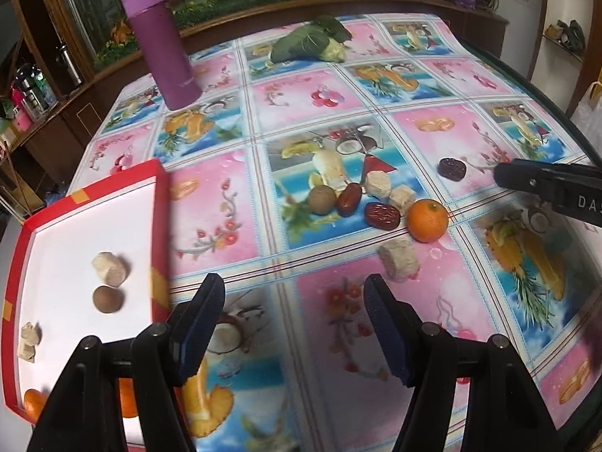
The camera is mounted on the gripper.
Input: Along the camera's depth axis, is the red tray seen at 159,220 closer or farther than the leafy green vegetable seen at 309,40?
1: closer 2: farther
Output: 1
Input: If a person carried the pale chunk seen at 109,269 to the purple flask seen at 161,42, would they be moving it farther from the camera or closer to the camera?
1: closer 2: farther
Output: 2
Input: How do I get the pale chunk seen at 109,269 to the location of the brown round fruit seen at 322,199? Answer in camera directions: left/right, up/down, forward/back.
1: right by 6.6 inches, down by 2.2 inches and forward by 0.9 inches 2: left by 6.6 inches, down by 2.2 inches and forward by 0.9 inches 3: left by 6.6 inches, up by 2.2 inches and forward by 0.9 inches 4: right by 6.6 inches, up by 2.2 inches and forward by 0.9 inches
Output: 4
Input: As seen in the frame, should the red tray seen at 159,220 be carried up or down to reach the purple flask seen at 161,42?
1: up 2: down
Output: 1
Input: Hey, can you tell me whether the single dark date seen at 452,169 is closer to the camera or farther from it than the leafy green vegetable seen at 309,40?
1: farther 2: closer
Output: 2
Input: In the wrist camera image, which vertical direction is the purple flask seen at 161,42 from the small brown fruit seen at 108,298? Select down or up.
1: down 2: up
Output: 2
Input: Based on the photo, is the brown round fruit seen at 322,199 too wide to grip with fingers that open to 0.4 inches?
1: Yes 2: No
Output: 1
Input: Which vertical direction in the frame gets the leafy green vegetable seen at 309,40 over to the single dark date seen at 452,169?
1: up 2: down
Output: 2
